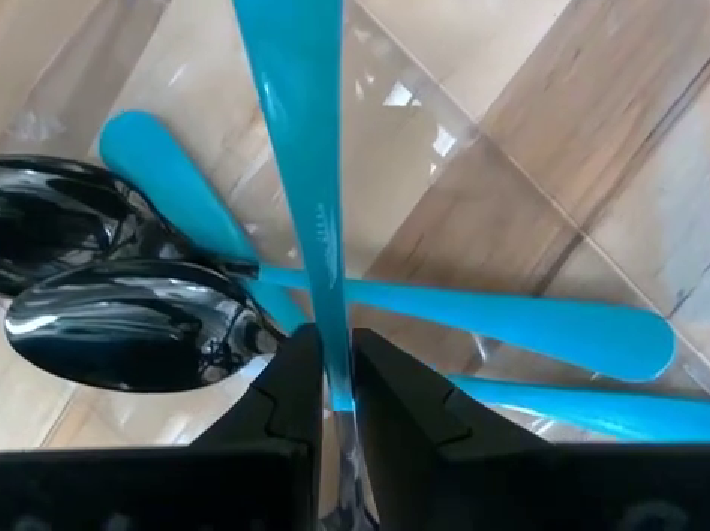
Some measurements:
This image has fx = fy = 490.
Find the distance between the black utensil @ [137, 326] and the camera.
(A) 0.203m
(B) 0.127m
(B) 0.127m
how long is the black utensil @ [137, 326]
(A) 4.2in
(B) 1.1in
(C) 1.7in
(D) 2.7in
(D) 2.7in
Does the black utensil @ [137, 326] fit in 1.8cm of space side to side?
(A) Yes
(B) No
(B) No
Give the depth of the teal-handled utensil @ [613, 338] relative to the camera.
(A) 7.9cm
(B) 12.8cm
(B) 12.8cm
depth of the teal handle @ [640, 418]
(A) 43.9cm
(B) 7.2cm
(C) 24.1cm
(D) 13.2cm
(D) 13.2cm
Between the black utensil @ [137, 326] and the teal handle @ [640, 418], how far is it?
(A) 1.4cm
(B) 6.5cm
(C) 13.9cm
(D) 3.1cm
(C) 13.9cm
